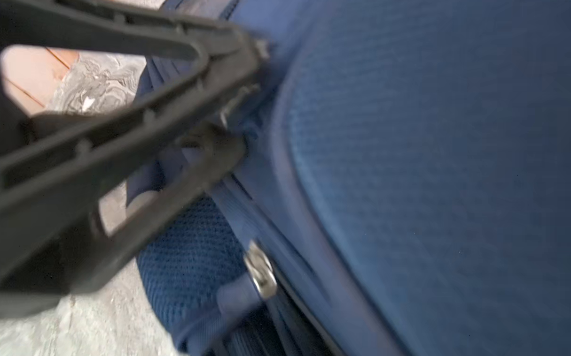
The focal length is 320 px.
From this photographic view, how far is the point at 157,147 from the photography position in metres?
0.067

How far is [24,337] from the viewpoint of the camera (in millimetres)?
212

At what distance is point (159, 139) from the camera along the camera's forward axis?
0.217 feet

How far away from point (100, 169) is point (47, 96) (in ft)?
1.667

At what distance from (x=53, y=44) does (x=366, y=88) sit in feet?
0.243

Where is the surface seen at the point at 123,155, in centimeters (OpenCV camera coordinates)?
(-3.3, -0.4, 6.1)

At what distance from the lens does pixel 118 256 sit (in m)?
0.096

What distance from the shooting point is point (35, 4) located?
0.064m

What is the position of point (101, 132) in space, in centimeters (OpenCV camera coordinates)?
(-3.7, -0.9, 6.0)

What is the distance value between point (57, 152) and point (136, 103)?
0.018 meters

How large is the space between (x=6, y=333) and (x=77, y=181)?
281mm

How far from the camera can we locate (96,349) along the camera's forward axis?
0.184 m

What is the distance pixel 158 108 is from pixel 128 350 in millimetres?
173

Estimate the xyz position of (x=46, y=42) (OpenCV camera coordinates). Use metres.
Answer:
(-0.059, -0.031, 0.072)

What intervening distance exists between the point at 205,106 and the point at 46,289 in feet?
0.230

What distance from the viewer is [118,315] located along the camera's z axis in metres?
0.190

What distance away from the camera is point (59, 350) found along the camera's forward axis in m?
0.195

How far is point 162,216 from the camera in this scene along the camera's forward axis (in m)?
0.102
